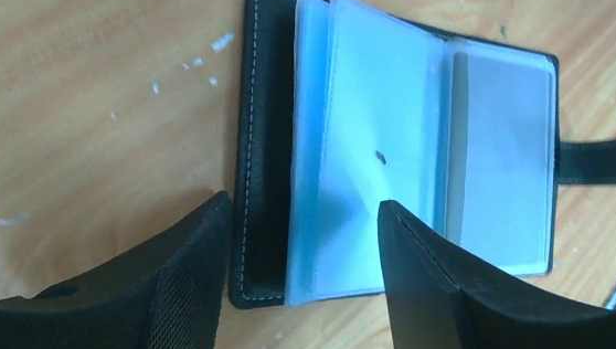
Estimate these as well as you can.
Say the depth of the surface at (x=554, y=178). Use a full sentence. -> The surface at (x=554, y=178) lies at roughly 21 cm from the camera.
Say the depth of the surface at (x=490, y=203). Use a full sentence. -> The surface at (x=490, y=203) lies at roughly 19 cm from the camera.
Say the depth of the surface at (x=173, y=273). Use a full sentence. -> The surface at (x=173, y=273) lies at roughly 9 cm from the camera.
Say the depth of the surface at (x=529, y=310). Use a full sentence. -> The surface at (x=529, y=310) lies at roughly 6 cm from the camera.
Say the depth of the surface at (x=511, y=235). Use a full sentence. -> The surface at (x=511, y=235) lies at roughly 20 cm from the camera.
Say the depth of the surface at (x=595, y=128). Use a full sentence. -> The surface at (x=595, y=128) lies at roughly 25 cm from the camera.
